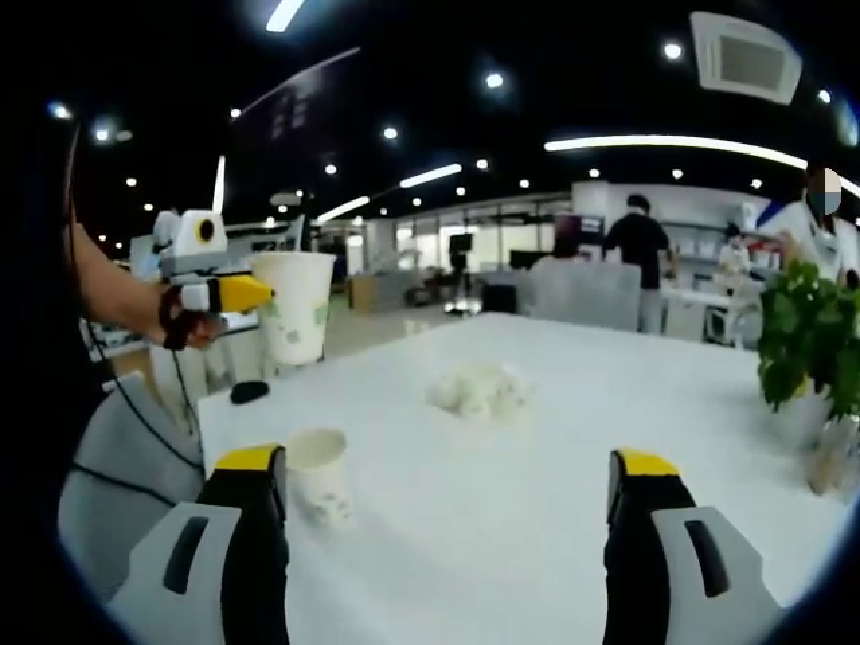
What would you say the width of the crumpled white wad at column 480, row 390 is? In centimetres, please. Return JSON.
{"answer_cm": 9.7}

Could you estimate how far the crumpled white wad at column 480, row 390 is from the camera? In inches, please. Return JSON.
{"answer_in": 16.8}

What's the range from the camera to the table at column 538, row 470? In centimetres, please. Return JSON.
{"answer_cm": 31.4}

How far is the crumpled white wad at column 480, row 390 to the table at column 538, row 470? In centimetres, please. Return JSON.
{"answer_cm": 15.4}

